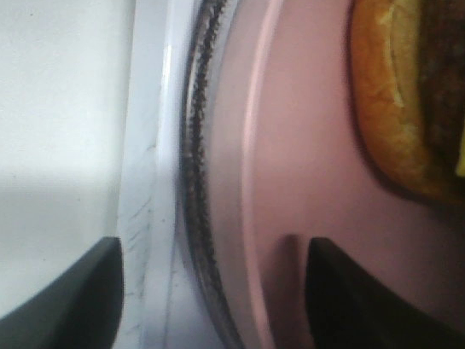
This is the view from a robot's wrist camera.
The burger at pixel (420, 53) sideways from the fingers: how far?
0.067 m to the right, more or less.
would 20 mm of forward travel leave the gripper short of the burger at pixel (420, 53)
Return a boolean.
true
